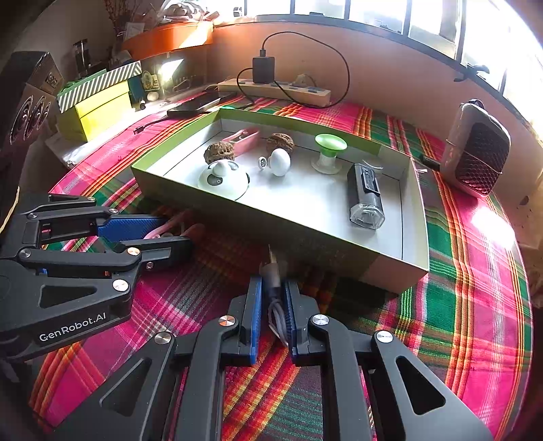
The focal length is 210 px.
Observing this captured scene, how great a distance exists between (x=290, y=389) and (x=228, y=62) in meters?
0.699

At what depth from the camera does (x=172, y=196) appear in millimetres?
151

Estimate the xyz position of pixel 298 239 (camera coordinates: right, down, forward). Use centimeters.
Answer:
(1.7, 0.7, 12.3)

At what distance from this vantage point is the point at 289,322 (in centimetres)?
8.1

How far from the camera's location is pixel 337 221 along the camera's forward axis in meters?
0.164

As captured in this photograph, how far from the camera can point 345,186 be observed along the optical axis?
19.2cm

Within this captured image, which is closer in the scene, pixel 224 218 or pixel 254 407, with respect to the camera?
pixel 254 407

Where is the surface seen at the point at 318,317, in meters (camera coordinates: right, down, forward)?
(0.020, 0.037, 0.080)

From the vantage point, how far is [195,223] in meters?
0.154

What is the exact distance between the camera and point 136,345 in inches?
3.79

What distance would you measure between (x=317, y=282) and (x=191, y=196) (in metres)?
0.104

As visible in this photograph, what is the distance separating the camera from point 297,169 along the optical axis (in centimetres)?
20.6

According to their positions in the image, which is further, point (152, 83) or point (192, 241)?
point (152, 83)

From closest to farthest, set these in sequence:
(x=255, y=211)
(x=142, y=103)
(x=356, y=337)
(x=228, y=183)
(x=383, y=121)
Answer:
(x=356, y=337) < (x=255, y=211) < (x=228, y=183) < (x=383, y=121) < (x=142, y=103)

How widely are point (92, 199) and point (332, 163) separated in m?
0.221

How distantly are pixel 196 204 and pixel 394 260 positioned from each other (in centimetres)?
13.4

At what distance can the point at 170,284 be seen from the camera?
0.416 feet

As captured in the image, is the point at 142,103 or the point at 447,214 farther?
the point at 142,103

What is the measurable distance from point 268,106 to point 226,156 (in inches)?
8.71

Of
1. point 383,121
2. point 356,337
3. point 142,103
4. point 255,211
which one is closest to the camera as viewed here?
point 356,337

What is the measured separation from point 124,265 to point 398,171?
25.6 cm

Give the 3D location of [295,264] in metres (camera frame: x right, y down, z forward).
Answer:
(0.017, 0.024, 0.139)

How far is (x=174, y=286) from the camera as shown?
12.6 cm
